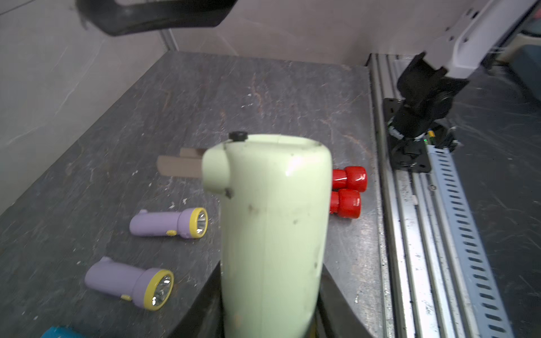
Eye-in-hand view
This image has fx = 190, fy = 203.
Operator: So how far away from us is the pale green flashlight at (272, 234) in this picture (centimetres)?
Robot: 5.4 cm
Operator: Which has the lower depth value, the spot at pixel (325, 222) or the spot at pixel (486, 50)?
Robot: the spot at pixel (325, 222)
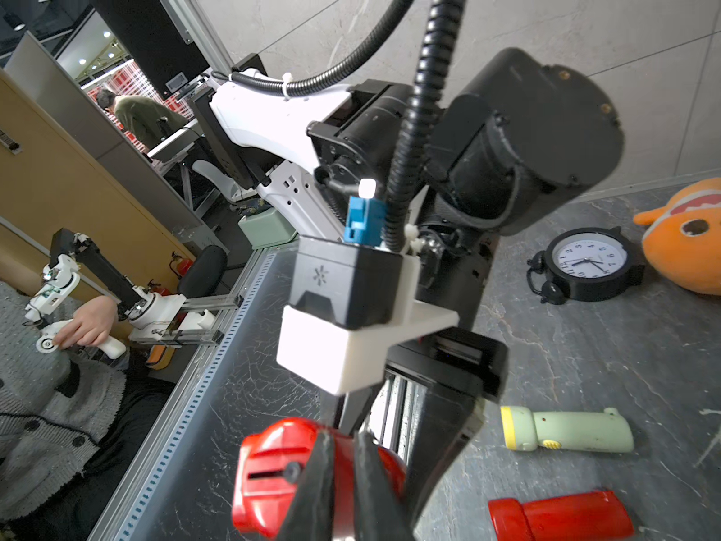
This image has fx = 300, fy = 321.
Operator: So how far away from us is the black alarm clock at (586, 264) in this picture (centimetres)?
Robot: 45.7 cm
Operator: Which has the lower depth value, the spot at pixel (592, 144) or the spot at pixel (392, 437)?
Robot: the spot at pixel (592, 144)
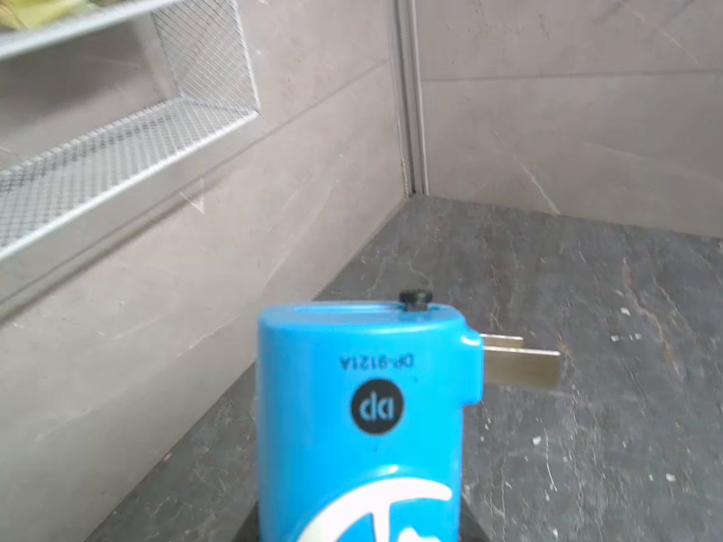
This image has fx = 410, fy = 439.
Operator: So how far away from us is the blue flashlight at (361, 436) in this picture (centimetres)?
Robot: 5.9 cm
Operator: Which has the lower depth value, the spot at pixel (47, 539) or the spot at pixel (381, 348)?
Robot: the spot at pixel (381, 348)
